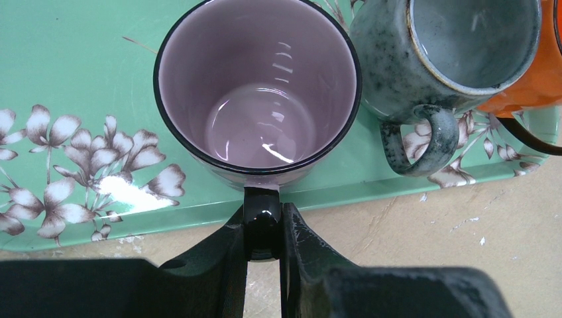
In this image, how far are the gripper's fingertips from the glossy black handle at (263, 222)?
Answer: Around 3 centimeters
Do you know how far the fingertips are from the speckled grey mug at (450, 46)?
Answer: Around 18 centimeters
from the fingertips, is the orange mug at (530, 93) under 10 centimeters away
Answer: No
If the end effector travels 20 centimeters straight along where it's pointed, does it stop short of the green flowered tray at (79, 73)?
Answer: No
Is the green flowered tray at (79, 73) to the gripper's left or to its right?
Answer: Left
